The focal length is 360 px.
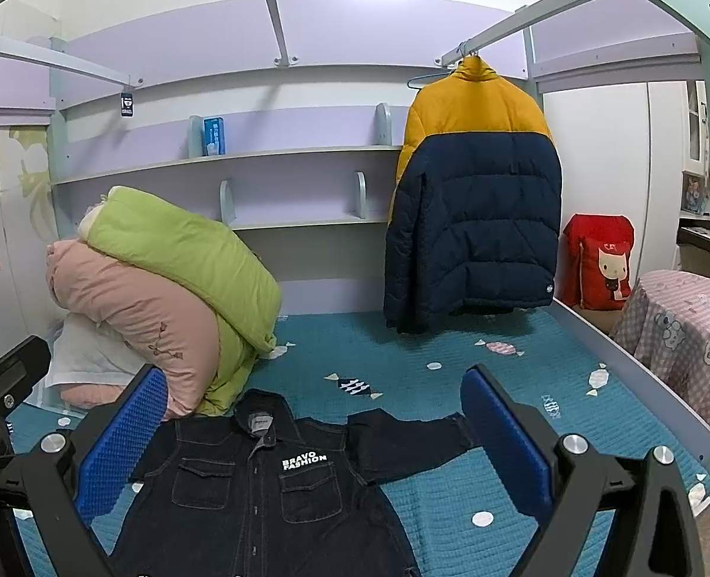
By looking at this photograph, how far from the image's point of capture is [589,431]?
28.52 inches

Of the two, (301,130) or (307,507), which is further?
(301,130)

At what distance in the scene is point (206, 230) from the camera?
96.6 centimetres

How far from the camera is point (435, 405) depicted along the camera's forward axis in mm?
904

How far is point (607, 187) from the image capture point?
55.42 inches

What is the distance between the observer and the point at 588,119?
1280 mm

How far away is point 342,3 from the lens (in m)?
0.987

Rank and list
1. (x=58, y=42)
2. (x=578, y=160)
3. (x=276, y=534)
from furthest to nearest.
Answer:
(x=578, y=160) → (x=58, y=42) → (x=276, y=534)

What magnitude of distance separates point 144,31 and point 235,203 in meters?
0.766

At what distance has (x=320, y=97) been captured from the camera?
3.709 feet

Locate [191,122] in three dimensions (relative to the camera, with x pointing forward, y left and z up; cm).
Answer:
(101.3, 52.4, 54.2)

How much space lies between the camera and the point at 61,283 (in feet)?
2.352

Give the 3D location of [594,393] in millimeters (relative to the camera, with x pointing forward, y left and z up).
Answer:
(853, -697, -308)

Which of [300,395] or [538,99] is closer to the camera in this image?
[300,395]

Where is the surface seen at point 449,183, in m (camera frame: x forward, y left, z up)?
(0.962, -0.268, 0.286)

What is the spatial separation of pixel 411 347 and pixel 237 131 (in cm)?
94.1

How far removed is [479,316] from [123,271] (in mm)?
1213

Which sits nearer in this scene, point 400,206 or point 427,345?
point 400,206

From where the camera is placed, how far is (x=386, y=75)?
1132mm

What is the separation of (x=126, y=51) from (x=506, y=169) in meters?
1.371

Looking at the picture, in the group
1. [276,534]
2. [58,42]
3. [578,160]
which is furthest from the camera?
[578,160]

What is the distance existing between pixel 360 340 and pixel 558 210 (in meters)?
0.770

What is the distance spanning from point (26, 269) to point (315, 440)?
1.141 m
